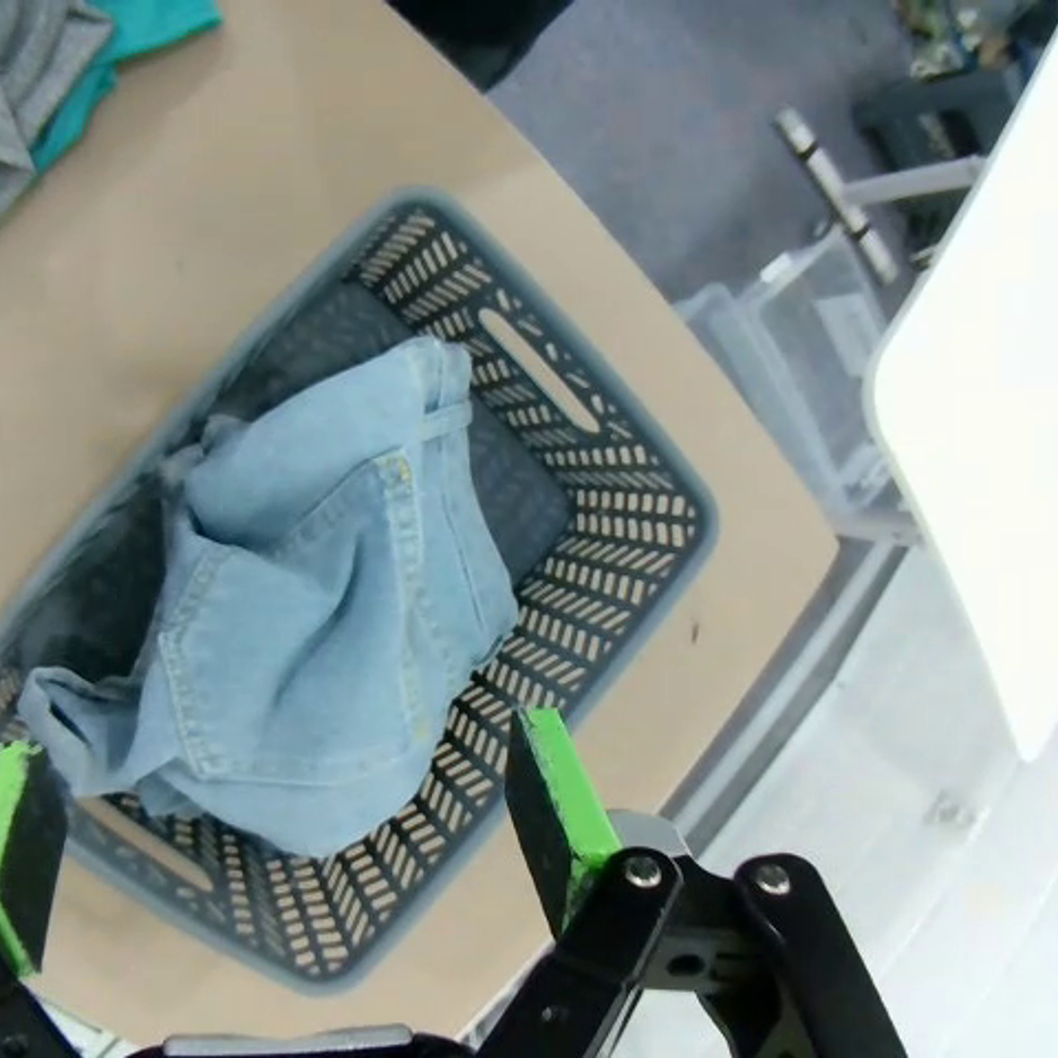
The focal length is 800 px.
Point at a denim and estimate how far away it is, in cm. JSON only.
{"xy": [338, 589], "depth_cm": 30.6}
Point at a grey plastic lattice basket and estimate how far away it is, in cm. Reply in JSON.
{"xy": [598, 516], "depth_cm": 44.4}
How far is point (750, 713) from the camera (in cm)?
163.7
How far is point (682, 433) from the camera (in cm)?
50.2
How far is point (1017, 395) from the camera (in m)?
0.65
